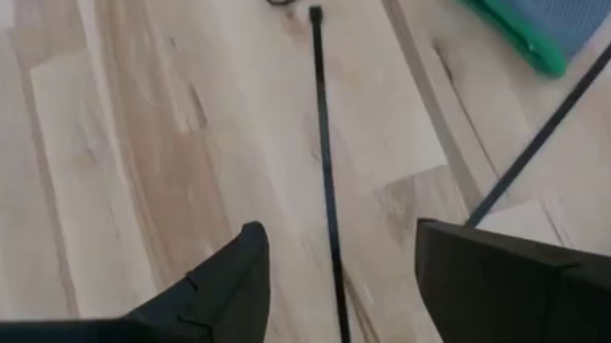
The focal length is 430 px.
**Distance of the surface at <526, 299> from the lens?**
around 6.4 cm

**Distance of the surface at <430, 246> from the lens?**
around 9.3 cm

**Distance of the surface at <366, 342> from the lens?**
around 21.5 cm

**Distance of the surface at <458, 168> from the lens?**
around 22.0 cm

